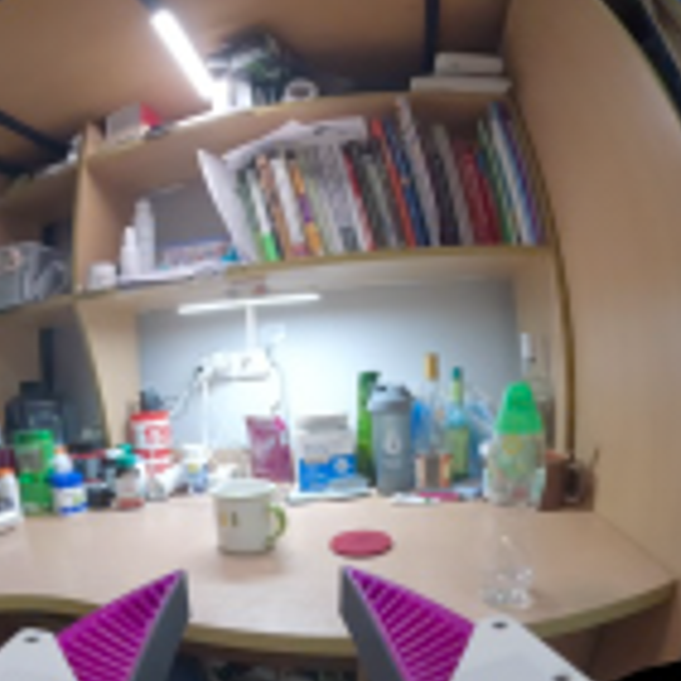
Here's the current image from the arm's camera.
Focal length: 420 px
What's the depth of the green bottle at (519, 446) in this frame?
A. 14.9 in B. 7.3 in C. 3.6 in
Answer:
A.
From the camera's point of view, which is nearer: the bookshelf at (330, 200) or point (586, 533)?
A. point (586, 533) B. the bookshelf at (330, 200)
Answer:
A.
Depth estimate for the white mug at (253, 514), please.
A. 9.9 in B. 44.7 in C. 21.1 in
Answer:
C.
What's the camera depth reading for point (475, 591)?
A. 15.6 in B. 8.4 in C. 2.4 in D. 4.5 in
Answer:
A.
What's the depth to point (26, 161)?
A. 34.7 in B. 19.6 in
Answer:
A.
